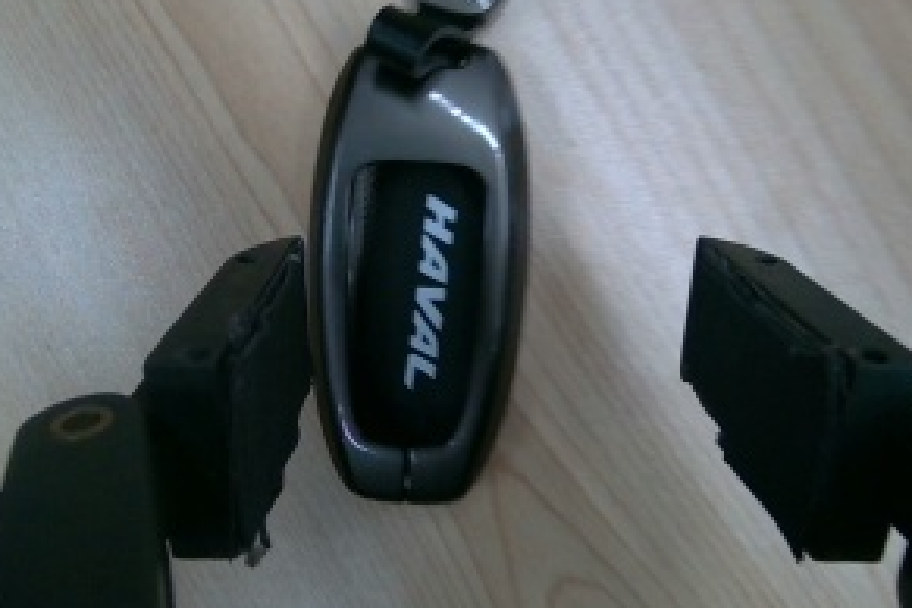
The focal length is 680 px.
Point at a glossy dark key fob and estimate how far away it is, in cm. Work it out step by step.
Position in the image: (415, 255)
Edges: (418, 76), (418, 499)
Size in the image = 499 - 76 = 423 px
Physical size: about 8.0 cm
Distance from the camera = focal length * physical size / size in the image = 680 * 8.0 / 423 = 12.9 cm
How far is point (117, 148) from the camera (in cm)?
14.6
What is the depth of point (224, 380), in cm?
6.9
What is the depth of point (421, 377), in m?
0.129
